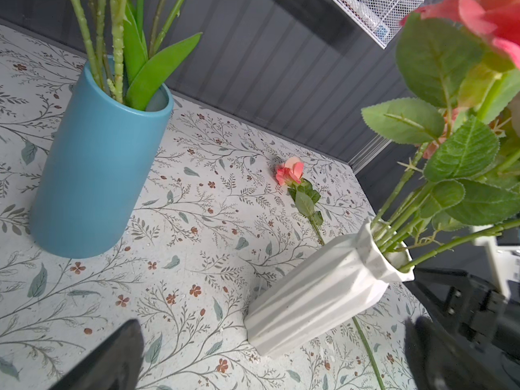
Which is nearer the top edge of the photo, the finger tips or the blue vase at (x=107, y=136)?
the blue vase at (x=107, y=136)

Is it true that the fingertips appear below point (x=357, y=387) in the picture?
no

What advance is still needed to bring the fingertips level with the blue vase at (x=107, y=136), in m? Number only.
0.154

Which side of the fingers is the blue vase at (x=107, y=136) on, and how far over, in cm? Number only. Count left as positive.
13.5

